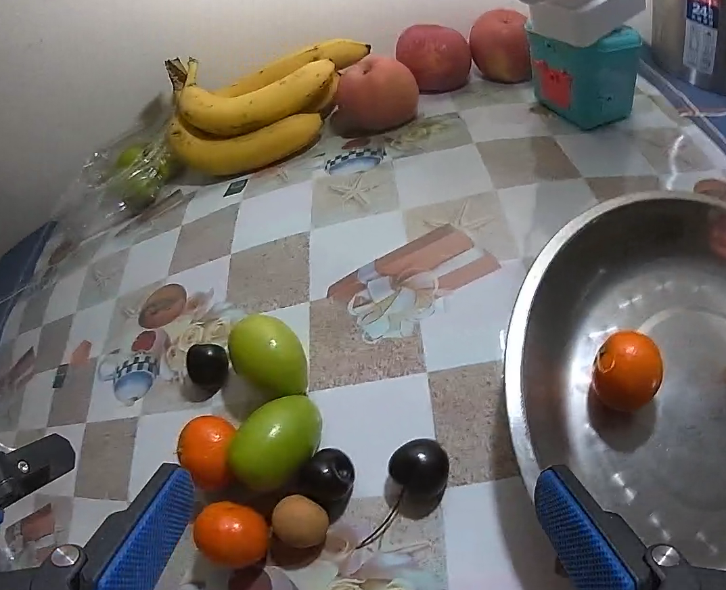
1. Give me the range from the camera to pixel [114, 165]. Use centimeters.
About 47.7 cm.
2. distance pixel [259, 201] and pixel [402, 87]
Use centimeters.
About 15.7 cm.
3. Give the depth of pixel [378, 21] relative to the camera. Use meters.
About 0.394 m.
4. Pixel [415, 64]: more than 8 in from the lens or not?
Yes.
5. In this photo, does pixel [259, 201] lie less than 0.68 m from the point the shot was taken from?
Yes.
